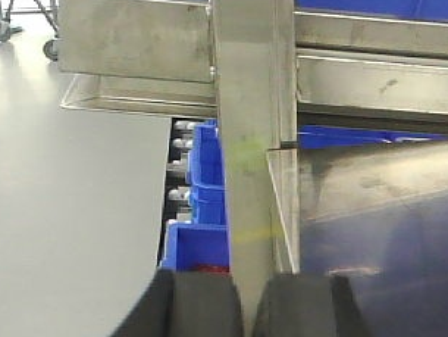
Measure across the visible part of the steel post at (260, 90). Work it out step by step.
Actual span ≈ 6.0 cm
Endpoints: (217, 92), (294, 90)
Apparent span = √((294 - 217)² + (92 - 90)²) = 77 px
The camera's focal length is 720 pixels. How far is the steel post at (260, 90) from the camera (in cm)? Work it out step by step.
Depth = focal length × actual span / apparent span = 720 × 6.0 / 77 = 56.1 cm
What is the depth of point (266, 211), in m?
0.594
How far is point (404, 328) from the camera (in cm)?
34.2
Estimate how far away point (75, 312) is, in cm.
158.8
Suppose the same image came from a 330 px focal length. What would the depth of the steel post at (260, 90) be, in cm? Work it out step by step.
Depth = focal length × actual span / apparent span = 330 × 6.0 / 77 = 25.7 cm
